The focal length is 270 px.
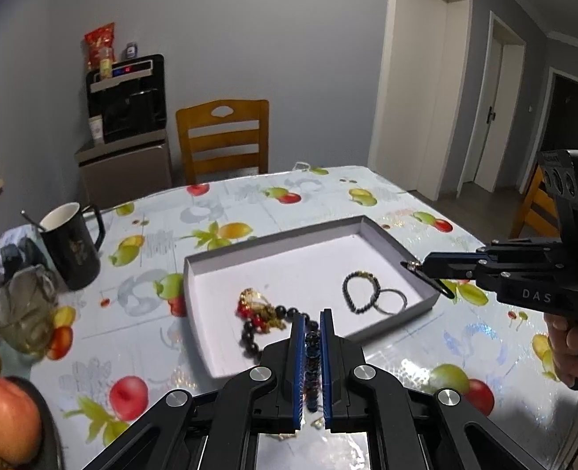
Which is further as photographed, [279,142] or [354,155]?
[354,155]

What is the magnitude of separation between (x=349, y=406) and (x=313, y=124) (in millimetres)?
1620

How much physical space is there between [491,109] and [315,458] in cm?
360.1

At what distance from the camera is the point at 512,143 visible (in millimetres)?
2366

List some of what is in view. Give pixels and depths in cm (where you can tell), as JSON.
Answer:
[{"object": "glass cup", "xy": [26, 311]}, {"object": "apple", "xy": [4, 417]}, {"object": "thin black cord", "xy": [439, 287]}, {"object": "silver ring bangle", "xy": [392, 301]}, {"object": "black mug", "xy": [73, 245]}, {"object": "shallow grey tray", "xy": [207, 267], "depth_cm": 37.2}]

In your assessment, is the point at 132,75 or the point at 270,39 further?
the point at 270,39

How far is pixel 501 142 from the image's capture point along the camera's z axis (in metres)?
2.38

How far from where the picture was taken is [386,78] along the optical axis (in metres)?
1.49

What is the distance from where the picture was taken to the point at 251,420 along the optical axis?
0.191 feet

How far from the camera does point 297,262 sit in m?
0.40

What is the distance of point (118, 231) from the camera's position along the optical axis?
1.547 feet

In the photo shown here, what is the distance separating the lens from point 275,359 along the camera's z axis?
0.09 m

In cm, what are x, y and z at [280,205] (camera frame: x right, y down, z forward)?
(-1.7, -5.9, 54.8)

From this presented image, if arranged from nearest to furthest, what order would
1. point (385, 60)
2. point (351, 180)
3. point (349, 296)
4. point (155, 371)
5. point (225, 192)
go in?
point (155, 371), point (349, 296), point (225, 192), point (351, 180), point (385, 60)

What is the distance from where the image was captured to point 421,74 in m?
1.64

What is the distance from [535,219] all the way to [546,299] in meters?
1.23

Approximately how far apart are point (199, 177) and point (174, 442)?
1.27 m

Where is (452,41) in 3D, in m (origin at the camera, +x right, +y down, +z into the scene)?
(1.293, -1.659, 1.531)
